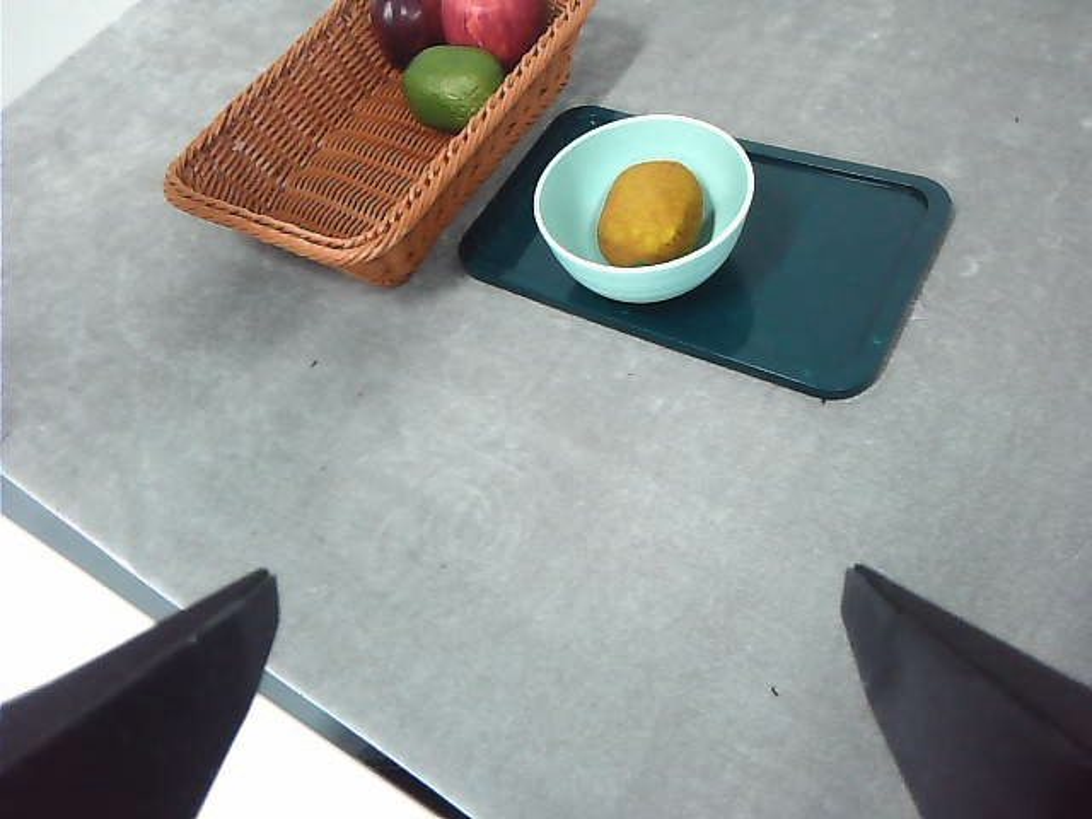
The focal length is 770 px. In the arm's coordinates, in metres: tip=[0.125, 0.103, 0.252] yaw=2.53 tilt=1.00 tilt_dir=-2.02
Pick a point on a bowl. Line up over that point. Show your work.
Bowl: at (577, 178)
Going straight down, the gripper lands at: (699, 809)
Error right in the picture ≈ -0.035 m
Error up in the picture ≈ 0.322 m
Picture right, in the arm's axes = (cos(yaw), sin(yaw)) = (cos(2.53), sin(2.53)) = (-0.819, 0.574)
Picture up, in the arm's axes = (-sin(yaw), cos(yaw)) = (-0.574, -0.819)
Move = error right × picture right + error up × picture up = -0.035 × (-0.819, 0.574) + 0.322 × (-0.574, -0.819) = (-0.156, -0.284) m
New position = tip + move = (0.125, 0.103) + (-0.156, -0.284) = (-0.031, -0.181) m
Length of the move = √((-0.156)² + (-0.284)²) = 0.324 m
Lined up to begin with (within 0.02 m)? 0.324 ≥ 0.02, so no
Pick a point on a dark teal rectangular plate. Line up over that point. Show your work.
Dark teal rectangular plate: at (806, 307)
Going straight down, the gripper lands at: (699, 809)
Error right in the picture ≈ 0.082 m
Error up in the picture ≈ 0.245 m
Picture right, in the arm's axes = (cos(yaw), sin(yaw)) = (cos(2.53), sin(2.53)) = (-0.819, 0.574)
Picture up, in the arm's axes = (-sin(yaw), cos(yaw)) = (-0.574, -0.819)
Move = error right × picture right + error up × picture up = 0.082 × (-0.819, 0.574) + 0.245 × (-0.574, -0.819) = (-0.208, -0.154) m
New position = tip + move = (0.125, 0.103) + (-0.208, -0.154) = (-0.083, -0.051) m
Length of the move = √((-0.208)² + (-0.154)²) = 0.259 m
Lined up to begin with (within 0.02 m)? 0.259 ≥ 0.02, so no
